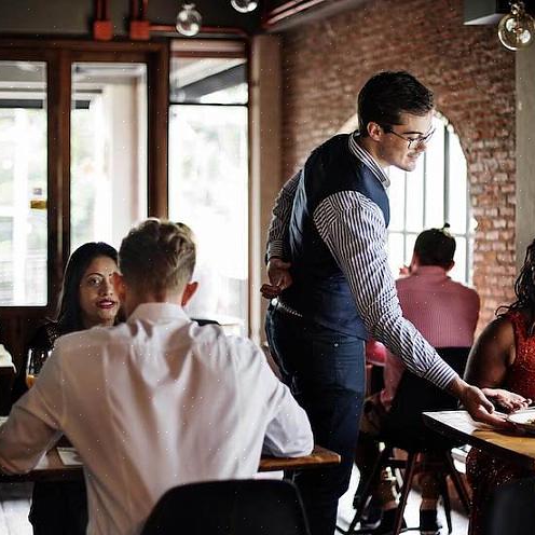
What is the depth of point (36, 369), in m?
3.72
